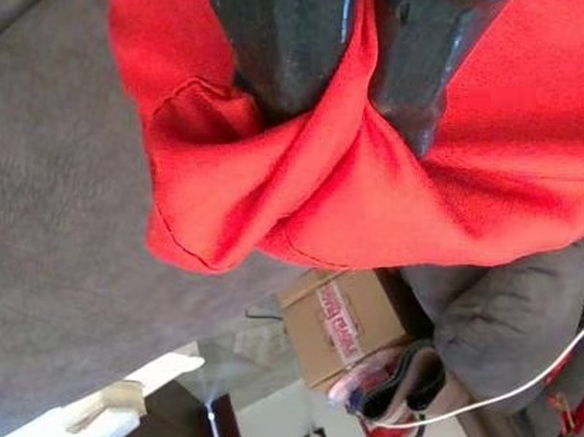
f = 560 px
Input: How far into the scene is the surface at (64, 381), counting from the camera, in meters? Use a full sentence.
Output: Relative to the camera, the surface at (64, 381) sits at a depth of 0.436 meters.
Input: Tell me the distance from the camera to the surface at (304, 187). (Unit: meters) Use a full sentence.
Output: The z-distance from the camera to the surface at (304, 187) is 0.077 meters.
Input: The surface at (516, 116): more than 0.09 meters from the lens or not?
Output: yes
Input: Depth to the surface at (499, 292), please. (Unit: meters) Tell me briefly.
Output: The surface at (499, 292) is at a depth of 0.840 meters.
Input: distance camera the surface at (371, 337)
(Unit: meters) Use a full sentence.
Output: From the lens, the surface at (371, 337) is about 1.090 meters away.
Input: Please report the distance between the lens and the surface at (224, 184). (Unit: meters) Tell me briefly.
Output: The surface at (224, 184) sits 0.076 meters from the camera.
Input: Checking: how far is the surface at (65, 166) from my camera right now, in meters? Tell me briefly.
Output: The depth at the surface at (65, 166) is 0.323 meters.
